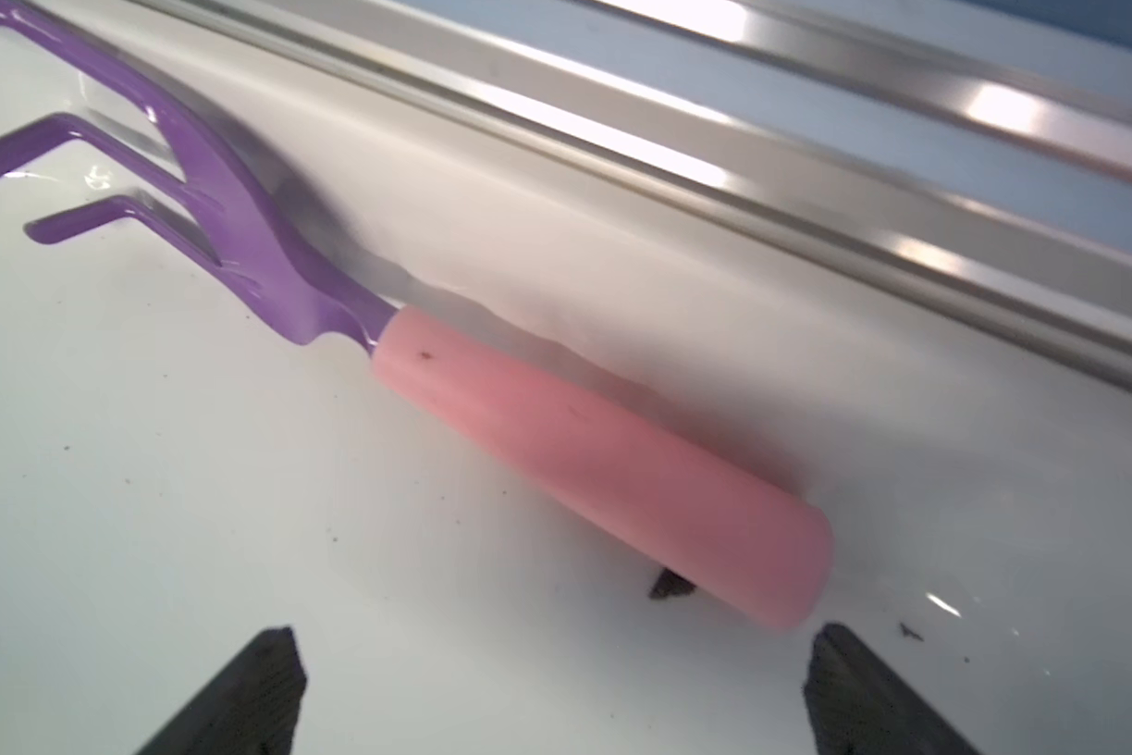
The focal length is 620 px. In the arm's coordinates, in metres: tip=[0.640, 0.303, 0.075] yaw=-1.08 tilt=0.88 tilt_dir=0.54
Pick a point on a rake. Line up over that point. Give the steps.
Rake: pixel (421, 373)
Spot straight below the gripper: (552, 671)
Error right in the picture ≈ -0.028 m
Error up in the picture ≈ 0.057 m
Picture right, in the arm's axes = (cos(yaw), sin(yaw)) = (cos(-1.08), sin(-1.08)) = (0.471, -0.882)
Picture up, in the arm's axes = (-sin(yaw), cos(yaw)) = (0.882, 0.471)
Move = error right · picture right + error up · picture up = -0.028 · (0.471, -0.882) + 0.057 · (0.882, 0.471) = (0.037, 0.052) m
New position = tip + move = (0.640, 0.303) + (0.037, 0.052) = (0.677, 0.355) m
Length of the move = √(0.037² + 0.052²) = 0.064 m
Already lined up (within 0.02 m)? 0.064 ≥ 0.02, so no
